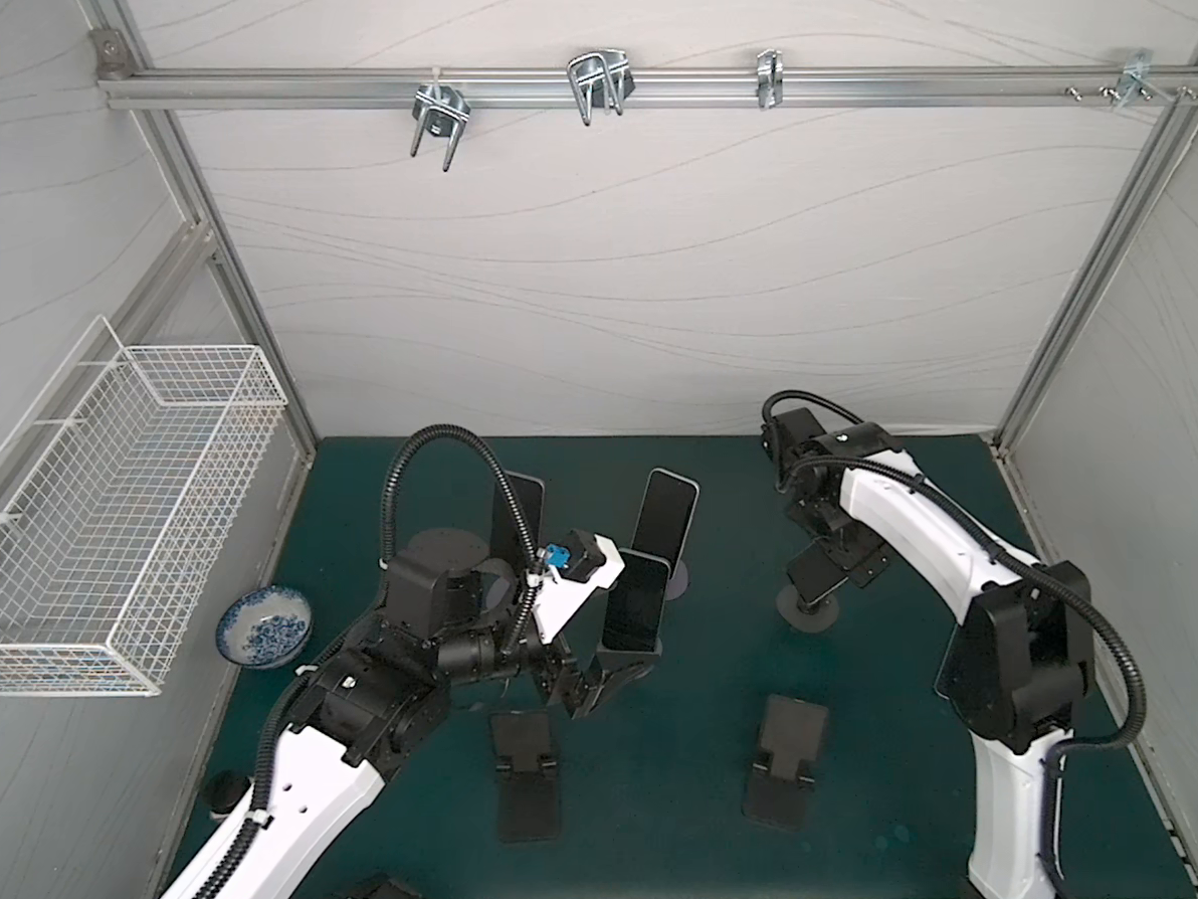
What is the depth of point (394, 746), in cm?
49.7
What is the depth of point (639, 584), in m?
0.882
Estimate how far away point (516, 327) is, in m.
1.092
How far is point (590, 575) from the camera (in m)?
0.569
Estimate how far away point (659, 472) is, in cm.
97.1
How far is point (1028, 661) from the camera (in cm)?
54.2
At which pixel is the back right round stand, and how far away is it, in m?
(816, 616), 1.031 m
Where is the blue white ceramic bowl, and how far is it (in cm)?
(278, 618), 99.8 cm
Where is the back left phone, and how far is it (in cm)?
(517, 515), 55.1 cm
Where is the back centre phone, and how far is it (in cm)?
(669, 503), 97.2 cm
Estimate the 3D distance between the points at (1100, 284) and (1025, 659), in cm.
73.8
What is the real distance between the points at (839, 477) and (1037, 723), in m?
0.258
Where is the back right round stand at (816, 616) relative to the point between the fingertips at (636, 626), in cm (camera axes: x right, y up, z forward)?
25.4, -4.5, 36.3
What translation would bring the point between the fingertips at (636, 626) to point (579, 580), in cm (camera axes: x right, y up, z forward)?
-4.5, 5.2, -9.8
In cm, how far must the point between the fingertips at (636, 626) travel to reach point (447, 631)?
19.1
